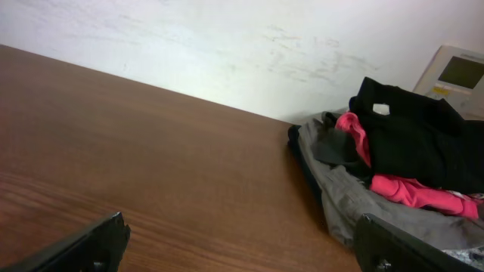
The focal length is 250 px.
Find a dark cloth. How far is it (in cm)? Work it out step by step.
Position in the image: (333, 147)
Endpoints: (322, 162), (354, 143)
Apparent size = √((354 - 322)² + (162 - 143)²) = 37 px
Actual size ≈ 5.5 cm
Depth = focal length × actual size / apparent size = 250 × 5.5 / 37 = 37.2 cm
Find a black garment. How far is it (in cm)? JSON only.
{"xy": [424, 142], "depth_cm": 32.7}
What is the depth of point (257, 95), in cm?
60.6
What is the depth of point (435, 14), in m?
0.481
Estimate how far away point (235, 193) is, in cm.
35.8
